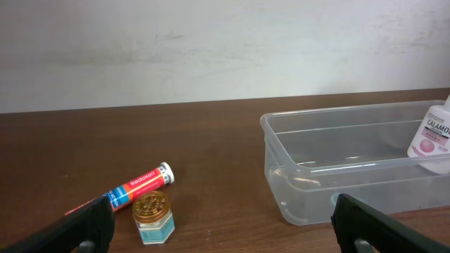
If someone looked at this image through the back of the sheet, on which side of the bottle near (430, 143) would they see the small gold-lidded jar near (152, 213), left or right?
right
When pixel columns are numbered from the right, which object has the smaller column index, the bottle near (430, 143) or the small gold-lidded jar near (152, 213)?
the bottle
